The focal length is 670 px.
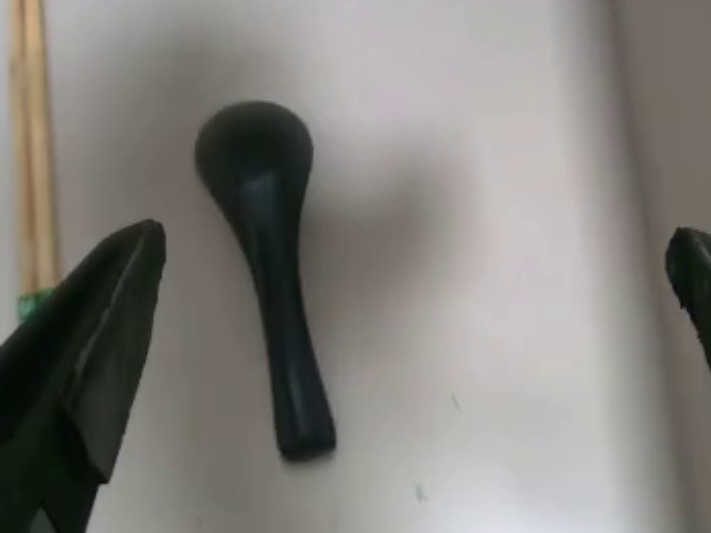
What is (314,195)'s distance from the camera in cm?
23.9

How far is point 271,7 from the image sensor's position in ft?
0.807

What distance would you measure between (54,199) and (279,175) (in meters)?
0.084

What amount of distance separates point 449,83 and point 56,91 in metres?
0.142

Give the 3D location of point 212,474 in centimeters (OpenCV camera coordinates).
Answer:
(-4.7, 6.8, 22.1)

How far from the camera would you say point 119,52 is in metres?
0.244

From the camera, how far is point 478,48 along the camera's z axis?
0.245 metres

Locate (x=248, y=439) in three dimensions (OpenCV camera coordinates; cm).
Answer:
(-3.5, 5.8, 22.5)

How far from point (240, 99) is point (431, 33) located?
7.4cm

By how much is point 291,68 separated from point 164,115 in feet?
0.159

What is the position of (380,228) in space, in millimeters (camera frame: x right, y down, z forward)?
(9, -13, 236)

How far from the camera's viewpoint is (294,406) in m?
0.212

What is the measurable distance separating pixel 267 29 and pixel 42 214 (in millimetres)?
103

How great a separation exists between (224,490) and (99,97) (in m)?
0.144

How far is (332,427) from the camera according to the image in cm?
21.6

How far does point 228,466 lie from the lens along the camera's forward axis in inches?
8.74

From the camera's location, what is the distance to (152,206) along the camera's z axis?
236 millimetres

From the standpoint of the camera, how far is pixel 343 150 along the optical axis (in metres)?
0.240
